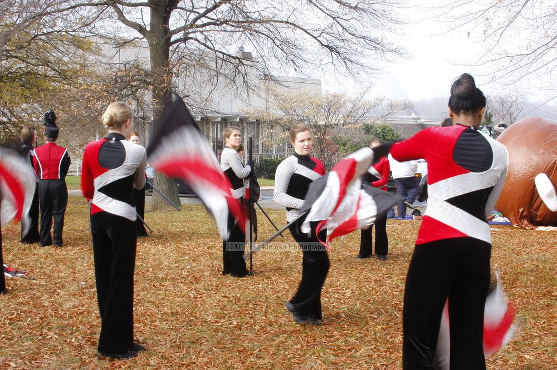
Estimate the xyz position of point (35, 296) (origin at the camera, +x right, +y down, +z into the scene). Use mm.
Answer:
(-2878, 1329, 5957)

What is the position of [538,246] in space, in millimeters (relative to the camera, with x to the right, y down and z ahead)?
(4573, 1078, 8836)

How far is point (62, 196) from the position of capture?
9.09m

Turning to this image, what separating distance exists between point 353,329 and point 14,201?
13.4 ft

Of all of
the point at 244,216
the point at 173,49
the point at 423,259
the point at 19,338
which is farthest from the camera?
the point at 173,49

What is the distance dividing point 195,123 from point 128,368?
1.99 metres

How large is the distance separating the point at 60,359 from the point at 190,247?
5.21 meters

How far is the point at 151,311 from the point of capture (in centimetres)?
539

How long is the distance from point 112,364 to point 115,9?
13646 mm

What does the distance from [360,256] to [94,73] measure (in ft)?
40.9

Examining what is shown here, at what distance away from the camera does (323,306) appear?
18.1ft

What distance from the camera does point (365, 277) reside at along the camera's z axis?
22.6 feet

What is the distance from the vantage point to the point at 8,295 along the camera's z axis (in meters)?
5.97

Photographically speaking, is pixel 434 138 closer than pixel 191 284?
Yes

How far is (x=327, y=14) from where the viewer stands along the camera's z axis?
15.7 m

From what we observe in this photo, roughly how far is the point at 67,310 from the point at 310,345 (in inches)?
108

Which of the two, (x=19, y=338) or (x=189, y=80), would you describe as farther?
(x=189, y=80)

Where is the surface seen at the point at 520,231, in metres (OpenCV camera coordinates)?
(5.01, 0.97, 10.38)

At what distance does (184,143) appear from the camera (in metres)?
3.71

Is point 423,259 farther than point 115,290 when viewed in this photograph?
No

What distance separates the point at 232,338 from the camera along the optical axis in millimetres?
4602

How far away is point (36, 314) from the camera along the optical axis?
17.4 ft

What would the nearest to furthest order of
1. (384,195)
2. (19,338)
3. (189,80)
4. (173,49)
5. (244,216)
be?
1. (384,195)
2. (19,338)
3. (244,216)
4. (173,49)
5. (189,80)
